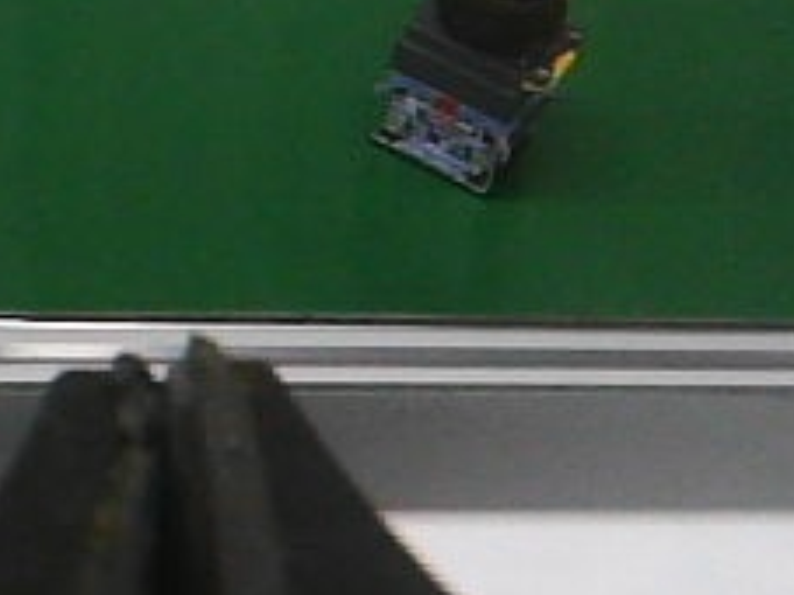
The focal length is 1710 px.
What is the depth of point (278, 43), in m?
0.453
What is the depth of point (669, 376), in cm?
40.2
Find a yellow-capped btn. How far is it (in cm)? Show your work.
Location: (487, 47)
Endpoints: (429, 0), (580, 46)
Span in pixels = sqrt((580 - 429)^2 + (46 - 0)^2) = 158 px
True span ≈ 3.7 cm
Depth = focal length * true span / span in pixels = 1710 * 3.7 / 158 = 40.0 cm
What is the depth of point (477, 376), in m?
0.395
